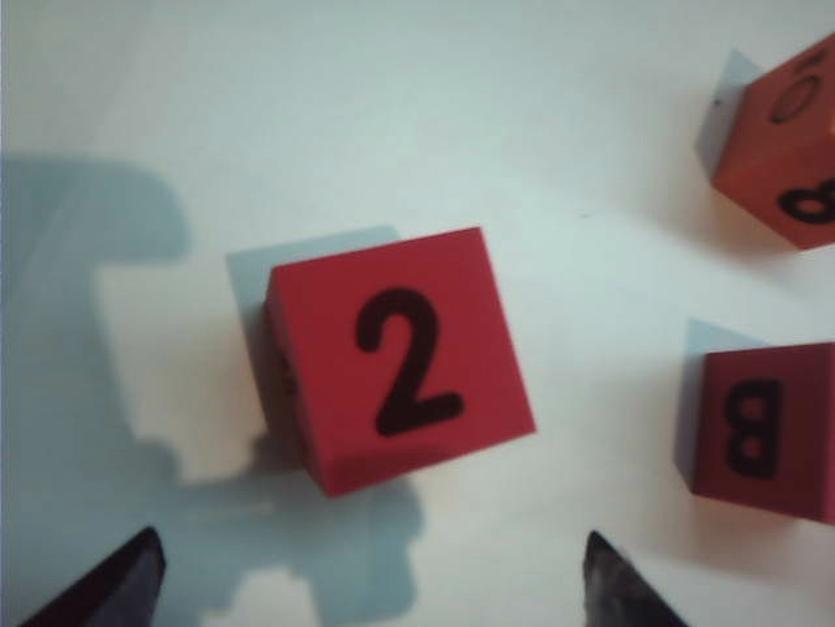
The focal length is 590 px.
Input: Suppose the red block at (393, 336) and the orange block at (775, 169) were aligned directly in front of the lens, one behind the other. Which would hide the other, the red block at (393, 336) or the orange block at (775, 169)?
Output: the red block
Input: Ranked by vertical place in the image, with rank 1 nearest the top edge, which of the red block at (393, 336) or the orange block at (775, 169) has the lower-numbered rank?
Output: the orange block
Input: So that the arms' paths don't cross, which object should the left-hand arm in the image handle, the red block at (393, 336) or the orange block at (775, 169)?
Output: the red block
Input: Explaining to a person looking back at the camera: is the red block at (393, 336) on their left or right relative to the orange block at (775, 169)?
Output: right
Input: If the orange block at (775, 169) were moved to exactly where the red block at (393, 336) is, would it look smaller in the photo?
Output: no
